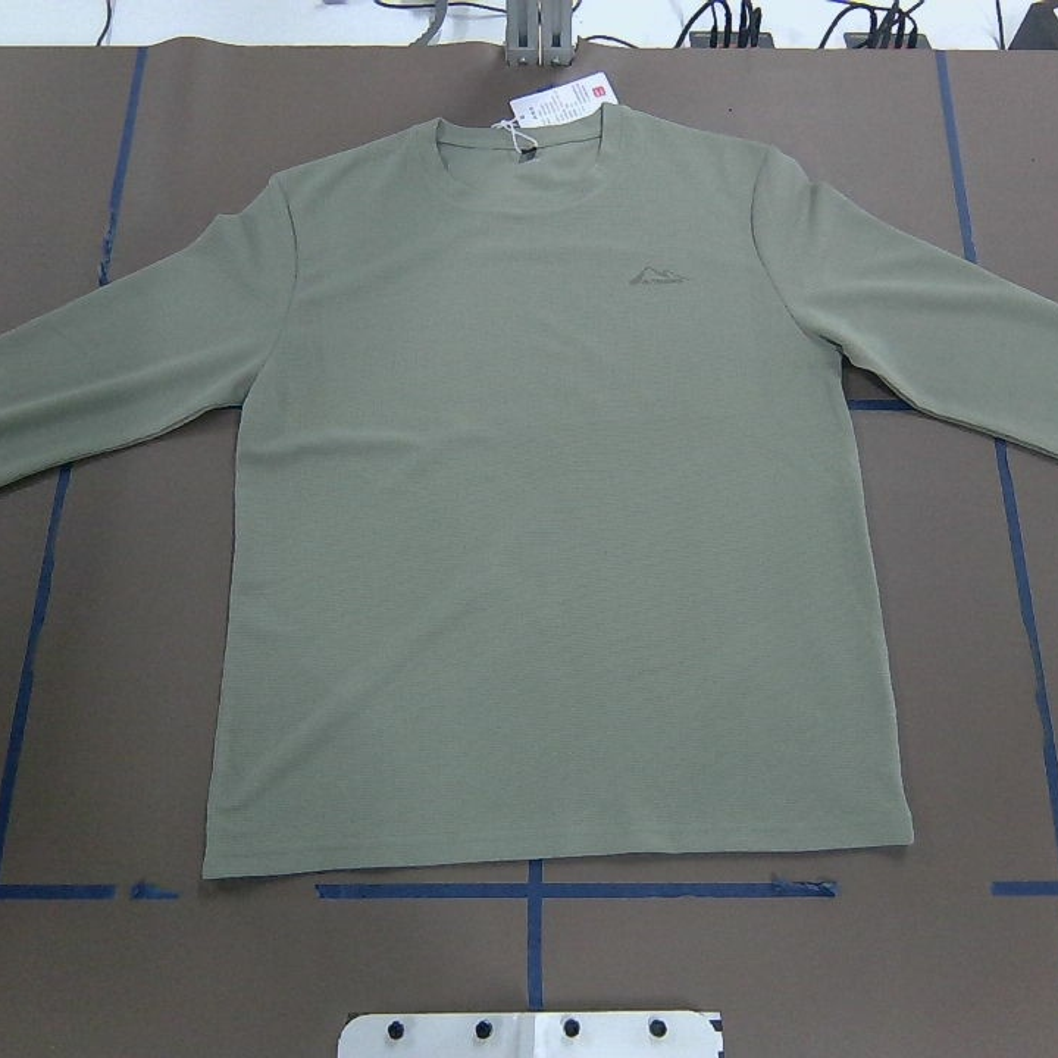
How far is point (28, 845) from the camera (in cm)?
76.3
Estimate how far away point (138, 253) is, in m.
0.943
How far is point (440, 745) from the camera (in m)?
0.794
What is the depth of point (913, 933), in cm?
74.9
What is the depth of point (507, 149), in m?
0.986
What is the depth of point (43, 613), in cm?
82.5
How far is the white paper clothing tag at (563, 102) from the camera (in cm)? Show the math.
Edges: (514, 118), (612, 86)
Real span ≈ 10.4 cm
Apparent span = sqrt((612 - 514)^2 + (118 - 86)^2) = 103 px
Focal length ≈ 1030 px
Distance from the camera = focal length * real span / apparent span = 1030 * 10.4 / 103 = 104.0 cm
